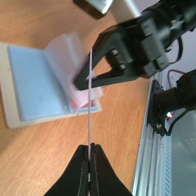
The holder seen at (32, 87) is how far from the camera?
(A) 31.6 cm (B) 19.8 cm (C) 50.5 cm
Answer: (B)
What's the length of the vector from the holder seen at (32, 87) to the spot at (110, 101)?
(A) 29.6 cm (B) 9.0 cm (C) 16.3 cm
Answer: (C)
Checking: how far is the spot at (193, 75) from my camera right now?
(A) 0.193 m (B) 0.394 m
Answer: (B)
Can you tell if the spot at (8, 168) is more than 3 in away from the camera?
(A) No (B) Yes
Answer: (B)
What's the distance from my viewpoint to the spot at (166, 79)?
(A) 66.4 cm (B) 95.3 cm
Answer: (A)
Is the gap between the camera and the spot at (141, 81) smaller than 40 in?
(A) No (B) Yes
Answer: (B)
